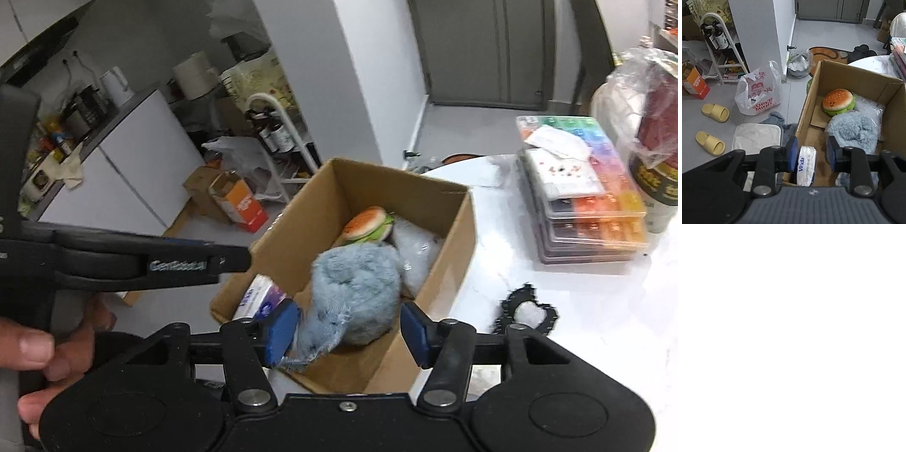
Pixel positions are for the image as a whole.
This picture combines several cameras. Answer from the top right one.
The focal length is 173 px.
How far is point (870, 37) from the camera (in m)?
1.664
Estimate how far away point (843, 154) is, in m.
0.104
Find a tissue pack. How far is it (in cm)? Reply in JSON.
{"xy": [807, 164], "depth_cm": 20.4}
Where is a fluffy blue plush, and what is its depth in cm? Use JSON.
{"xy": [851, 129], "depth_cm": 24.9}
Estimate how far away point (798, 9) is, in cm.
172.4
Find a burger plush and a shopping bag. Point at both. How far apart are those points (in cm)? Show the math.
Burger plush: pixel (838, 101), depth ≈ 29.8 cm
Shopping bag: pixel (759, 92), depth ≈ 103.8 cm
Difference in the image plane ≈ 37.9 cm
Depth difference = 103.8 − 29.8 = 74.0 cm
Total distance = √(difference in the image plane² + depth difference²) = √(37.9² + 74.0²) = 83.1 cm
